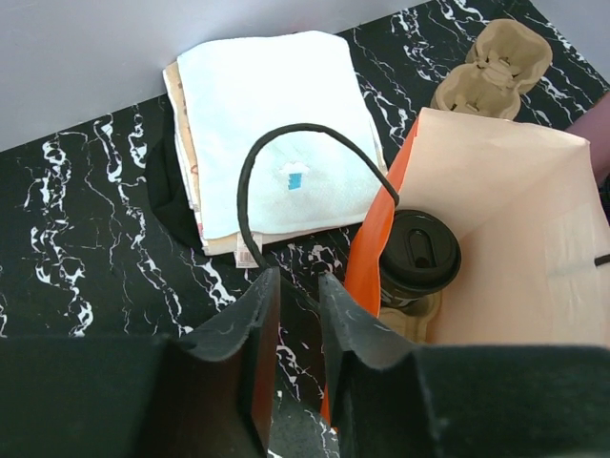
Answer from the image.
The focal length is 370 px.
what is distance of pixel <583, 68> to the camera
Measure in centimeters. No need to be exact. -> Roughly 62cm from the viewpoint.
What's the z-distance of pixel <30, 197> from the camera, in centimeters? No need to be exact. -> Pixel <30, 197> sits about 48cm away.
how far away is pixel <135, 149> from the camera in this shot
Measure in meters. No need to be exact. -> Depth: 0.51m.
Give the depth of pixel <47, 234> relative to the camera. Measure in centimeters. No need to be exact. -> Pixel <47, 234> sits about 46cm away.
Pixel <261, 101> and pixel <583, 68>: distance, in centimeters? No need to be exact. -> About 55cm.
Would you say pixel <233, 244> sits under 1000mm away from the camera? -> yes
